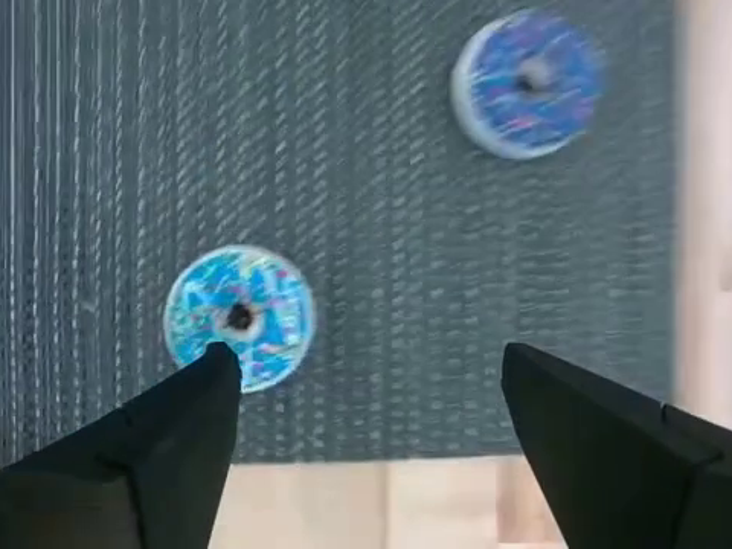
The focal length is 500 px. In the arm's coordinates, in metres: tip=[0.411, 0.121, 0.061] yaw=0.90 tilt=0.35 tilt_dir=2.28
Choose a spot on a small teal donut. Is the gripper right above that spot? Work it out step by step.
Small teal donut: pixel (241, 319)
Where the gripper would land: (343, 330)
Gap right in the picture ≈ -0.034 m
Gap up in the picture ≈ 0.005 m
Picture right, in the arm's axes = (cos(yaw), sin(yaw)) = (cos(0.90), sin(0.90)) = (0.622, 0.783)
Picture up, in the arm's axes = (-sin(yaw), cos(yaw)) = (-0.783, 0.622)
Move = gap right · picture right + gap up · picture up = -0.034 · (0.622, 0.783) + 0.005 · (-0.783, 0.622) = (-0.025, -0.024) m
Goal = tip + move = (0.411, 0.121) + (-0.025, -0.024) = (0.386, 0.097) m
Distance to move = √((-0.025)² + (-0.024)²) = 0.035 m
Lined up (within 0.02 m)? 0.035 ≥ 0.02, so no
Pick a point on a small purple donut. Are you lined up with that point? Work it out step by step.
Small purple donut: pixel (526, 83)
Where the gripper would land: (343, 330)
Gap right in the picture ≈ 0.059 m
Gap up in the picture ≈ 0.083 m
Picture right, in the arm's axes = (cos(yaw), sin(yaw)) = (cos(0.90), sin(0.90)) = (0.622, 0.783)
Picture up, in the arm's axes = (-sin(yaw), cos(yaw)) = (-0.783, 0.622)
Move = gap right · picture right + gap up · picture up = 0.059 · (0.622, 0.783) + 0.083 · (-0.783, 0.622) = (-0.028, 0.098) m
Goal = tip + move = (0.411, 0.121) + (-0.028, 0.098) = (0.383, 0.219) m
Distance to move = √((-0.028)² + 0.098²) = 0.102 m
Lined up (within 0.02 m)? 0.102 ≥ 0.02, so no
